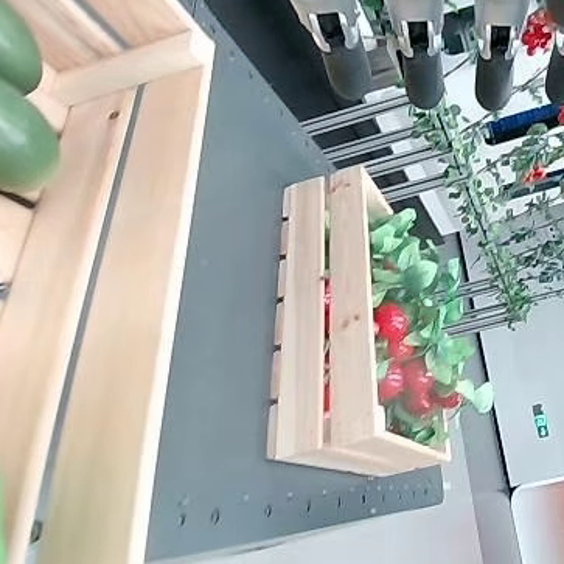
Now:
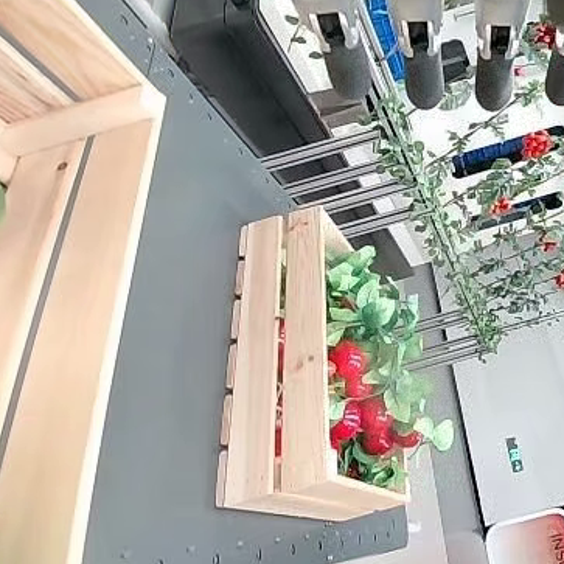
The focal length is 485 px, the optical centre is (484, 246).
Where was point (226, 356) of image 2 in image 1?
[273, 314]
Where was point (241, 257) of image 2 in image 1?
[285, 217]
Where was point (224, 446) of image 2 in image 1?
[274, 400]
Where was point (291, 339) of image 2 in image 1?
[337, 298]
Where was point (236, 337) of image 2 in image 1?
[283, 296]
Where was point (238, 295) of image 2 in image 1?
[283, 255]
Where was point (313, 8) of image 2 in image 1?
on the gripper
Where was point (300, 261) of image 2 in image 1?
[344, 222]
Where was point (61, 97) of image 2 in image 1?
[110, 43]
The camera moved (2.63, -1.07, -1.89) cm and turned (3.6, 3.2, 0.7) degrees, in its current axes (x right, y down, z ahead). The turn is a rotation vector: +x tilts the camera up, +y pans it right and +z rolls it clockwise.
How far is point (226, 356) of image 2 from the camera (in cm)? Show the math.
Same point in image 1: (273, 314)
Lens distortion: small
With the camera's turn undone = (273, 314) rotated by (-3.6, -3.2, -0.7) degrees = (238, 351)
Disparity in x = 238 - 226 = 12 px
Pixels from centre = 238 - 484 = -246 px
Depth = (focal length * move right - pixels from centre * move ahead) / disparity = (485 * 2.63 - (-246) * (-1.89)) / 12 = (1275.55 - 464.94) / 12 = 810.61 / 12 = 67.6 cm
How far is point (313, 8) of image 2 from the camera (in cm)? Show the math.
Same point in image 1: it moves with the camera, so can't triangulate
Estimated depth ≈ 12.7 cm
